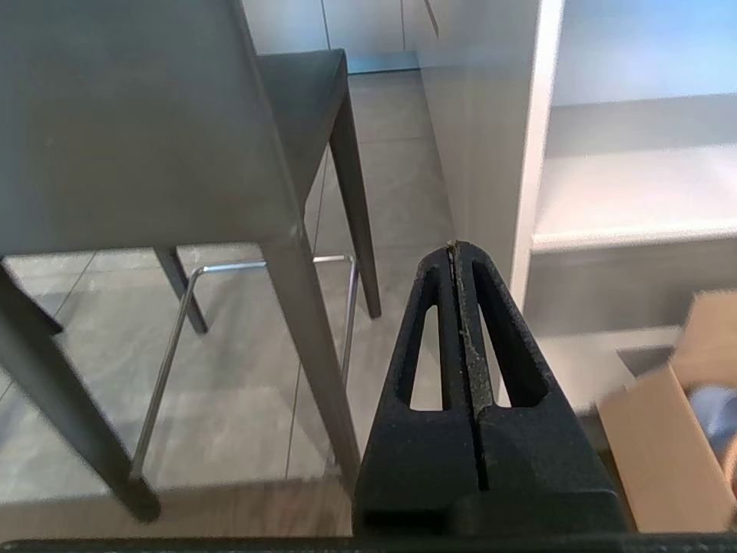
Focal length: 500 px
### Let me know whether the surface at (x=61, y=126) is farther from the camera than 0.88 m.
no

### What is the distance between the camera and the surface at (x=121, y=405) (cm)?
approx. 99.9 cm

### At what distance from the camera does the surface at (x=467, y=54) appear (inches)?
approx. 29.0 in

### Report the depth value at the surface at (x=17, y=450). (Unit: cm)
approx. 95.2 cm

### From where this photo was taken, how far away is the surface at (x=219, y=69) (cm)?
approx. 35.4 cm

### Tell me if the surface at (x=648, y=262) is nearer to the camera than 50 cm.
no

